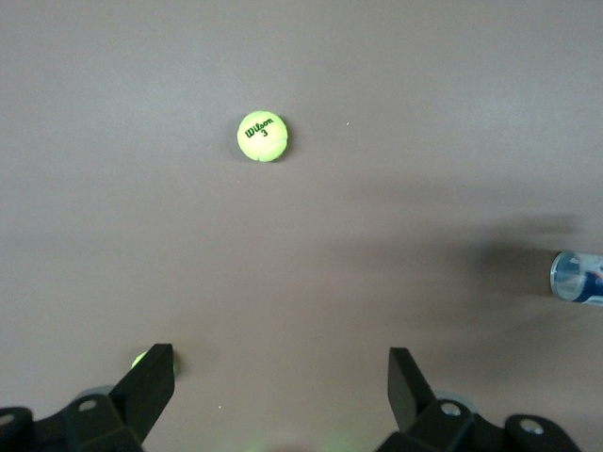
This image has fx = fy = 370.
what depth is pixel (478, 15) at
about 49.8 cm
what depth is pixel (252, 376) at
about 63.2 cm
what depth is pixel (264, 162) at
about 54.8 cm
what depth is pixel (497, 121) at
about 53.0 cm
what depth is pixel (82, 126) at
about 54.1 cm
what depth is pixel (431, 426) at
about 10.0 cm
